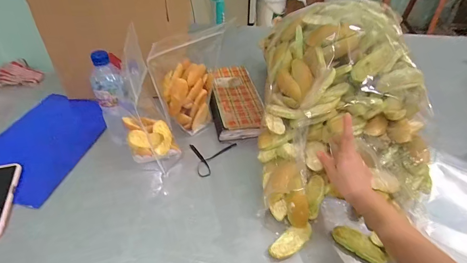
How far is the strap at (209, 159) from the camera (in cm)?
64.9
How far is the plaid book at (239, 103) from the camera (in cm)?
79.4
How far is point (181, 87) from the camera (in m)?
0.623
